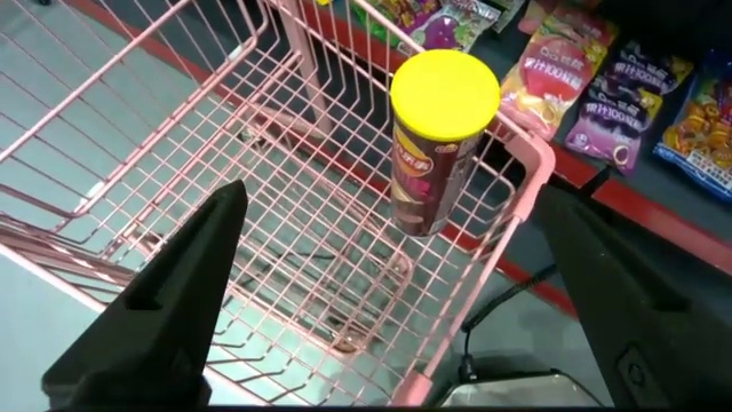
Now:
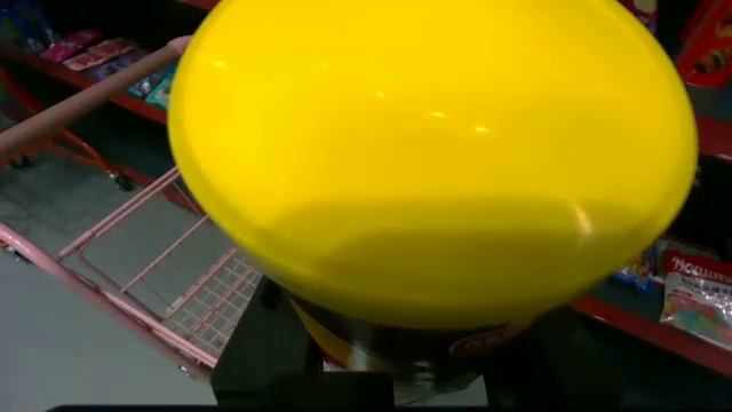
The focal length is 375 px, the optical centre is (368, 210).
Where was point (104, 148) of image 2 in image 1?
out of view
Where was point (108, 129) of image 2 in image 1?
out of view
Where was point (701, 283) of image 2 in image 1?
out of view
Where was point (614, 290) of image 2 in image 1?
[708, 207]
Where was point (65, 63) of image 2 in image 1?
out of view
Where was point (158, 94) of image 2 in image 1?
out of view
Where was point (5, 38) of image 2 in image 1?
out of view
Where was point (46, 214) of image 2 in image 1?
out of view
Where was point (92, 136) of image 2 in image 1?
out of view
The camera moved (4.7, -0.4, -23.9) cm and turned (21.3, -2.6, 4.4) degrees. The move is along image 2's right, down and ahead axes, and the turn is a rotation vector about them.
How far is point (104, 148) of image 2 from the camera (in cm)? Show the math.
In image 1: out of view, so can't triangulate
Estimated depth ≈ 163.1 cm
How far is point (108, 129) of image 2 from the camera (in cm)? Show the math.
In image 1: out of view, so can't triangulate
Estimated depth ≈ 169.3 cm
